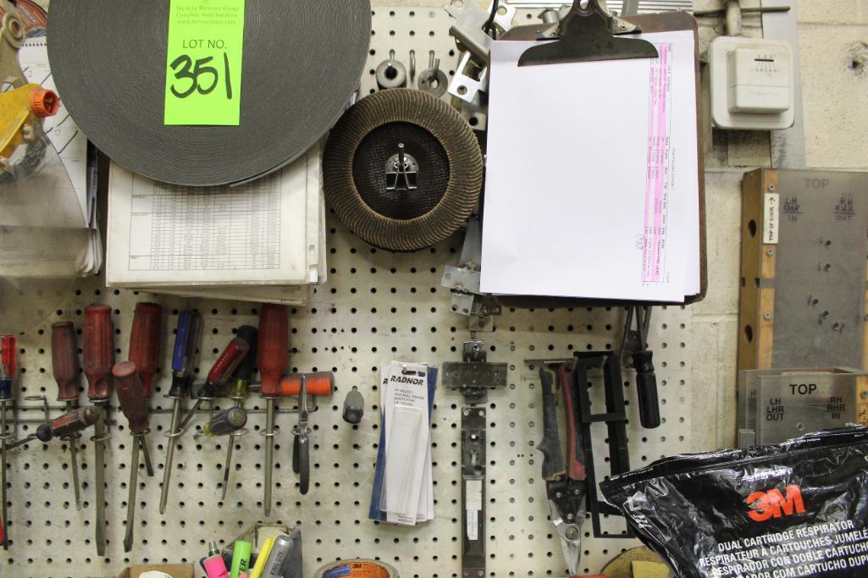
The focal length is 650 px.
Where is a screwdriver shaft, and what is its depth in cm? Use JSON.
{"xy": [101, 476], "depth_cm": 73.2}
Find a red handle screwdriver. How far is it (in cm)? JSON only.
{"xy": [98, 398], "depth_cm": 72.6}
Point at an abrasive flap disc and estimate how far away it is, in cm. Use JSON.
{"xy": [403, 170], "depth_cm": 67.7}
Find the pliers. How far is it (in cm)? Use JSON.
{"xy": [556, 465], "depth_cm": 72.1}
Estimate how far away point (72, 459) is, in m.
0.74
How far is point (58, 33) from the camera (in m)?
0.64
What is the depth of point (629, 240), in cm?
67.8
